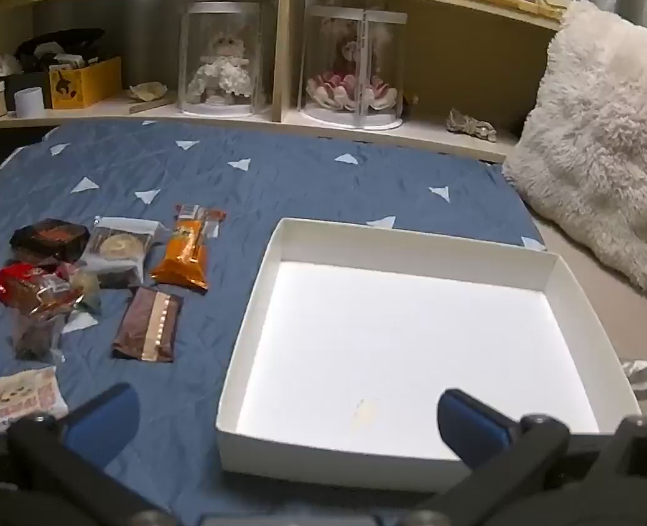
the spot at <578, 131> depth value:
58.8 cm
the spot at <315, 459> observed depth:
26.8 cm
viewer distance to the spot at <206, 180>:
61.6 cm
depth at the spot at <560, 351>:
42.3 cm
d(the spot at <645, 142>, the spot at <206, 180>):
62.0 cm
